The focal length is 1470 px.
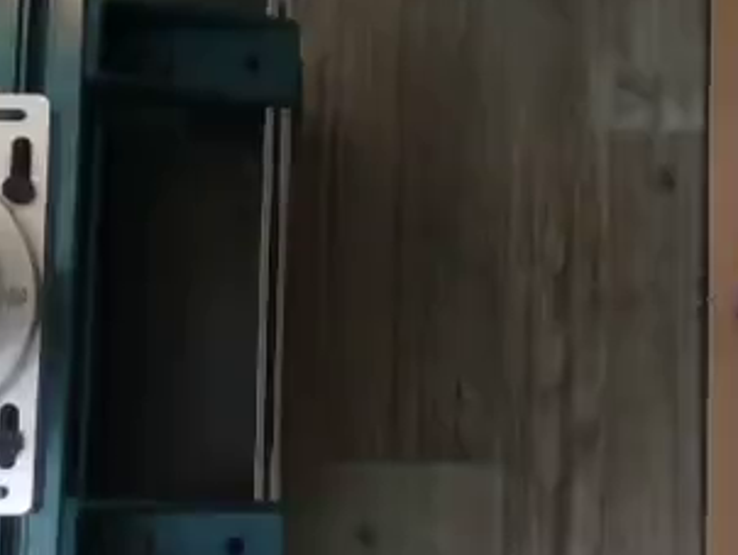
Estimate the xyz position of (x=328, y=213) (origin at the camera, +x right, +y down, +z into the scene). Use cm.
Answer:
(-2.9, -4.6, 108.4)

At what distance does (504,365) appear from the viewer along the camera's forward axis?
104.8 cm

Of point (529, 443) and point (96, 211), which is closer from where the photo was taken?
point (96, 211)

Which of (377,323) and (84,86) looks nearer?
(84,86)

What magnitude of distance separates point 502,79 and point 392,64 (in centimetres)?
8.2

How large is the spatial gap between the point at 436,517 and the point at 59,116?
1.491ft

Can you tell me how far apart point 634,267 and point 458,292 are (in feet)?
0.423

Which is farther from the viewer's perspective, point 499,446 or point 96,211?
point 499,446

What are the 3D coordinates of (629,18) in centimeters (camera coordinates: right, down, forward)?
(19.3, -19.3, 109.2)

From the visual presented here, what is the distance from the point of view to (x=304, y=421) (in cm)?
105.4

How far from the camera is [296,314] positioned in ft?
3.513

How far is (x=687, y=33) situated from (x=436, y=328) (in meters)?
0.290

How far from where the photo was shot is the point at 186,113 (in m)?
0.760

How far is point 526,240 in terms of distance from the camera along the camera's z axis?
106.5cm

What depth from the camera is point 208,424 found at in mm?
735

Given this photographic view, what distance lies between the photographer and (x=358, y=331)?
106.4cm

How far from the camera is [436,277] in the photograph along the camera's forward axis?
1.066 m

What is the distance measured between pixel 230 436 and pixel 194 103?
163 mm

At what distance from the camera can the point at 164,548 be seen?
0.690 m

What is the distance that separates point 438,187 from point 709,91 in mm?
207

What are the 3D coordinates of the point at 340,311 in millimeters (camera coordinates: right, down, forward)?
(-20, 25, 1068)
